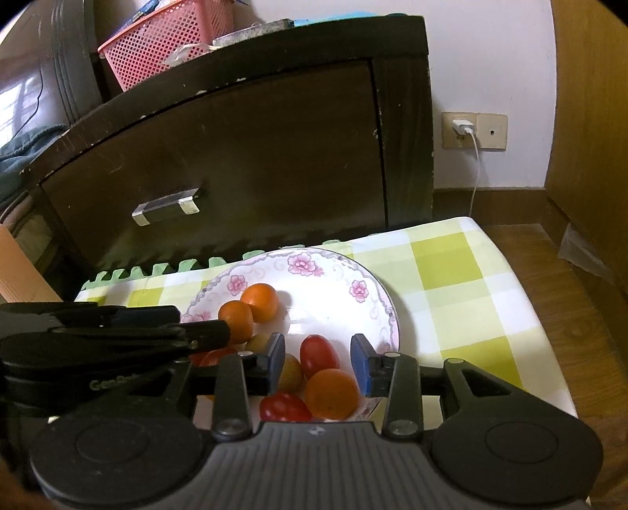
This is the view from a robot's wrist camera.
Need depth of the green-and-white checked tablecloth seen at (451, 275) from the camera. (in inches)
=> It's roughly 9 inches from the lens.
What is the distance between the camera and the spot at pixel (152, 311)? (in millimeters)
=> About 179 millimeters from the camera.
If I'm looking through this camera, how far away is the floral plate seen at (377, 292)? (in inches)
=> I'd say 8 inches.
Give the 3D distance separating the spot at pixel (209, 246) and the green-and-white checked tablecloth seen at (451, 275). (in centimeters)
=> Around 26 centimeters, point to point.
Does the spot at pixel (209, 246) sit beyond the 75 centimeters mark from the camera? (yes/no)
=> no
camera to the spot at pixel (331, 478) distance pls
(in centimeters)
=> I'd say 4 centimeters.
